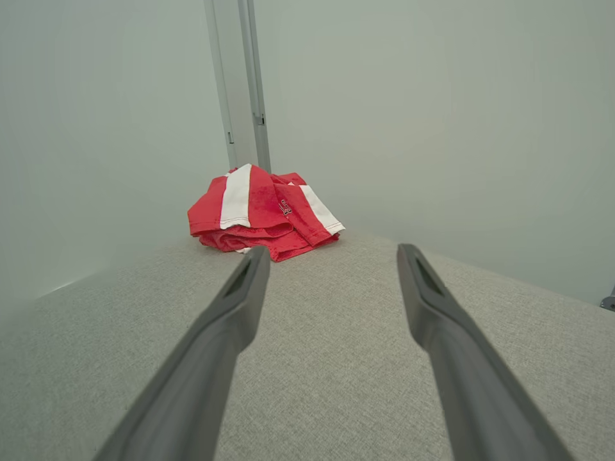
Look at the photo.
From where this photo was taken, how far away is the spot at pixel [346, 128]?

about 82.4 cm

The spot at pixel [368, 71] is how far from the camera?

about 72.3 cm

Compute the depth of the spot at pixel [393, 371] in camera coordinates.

about 25.5 cm

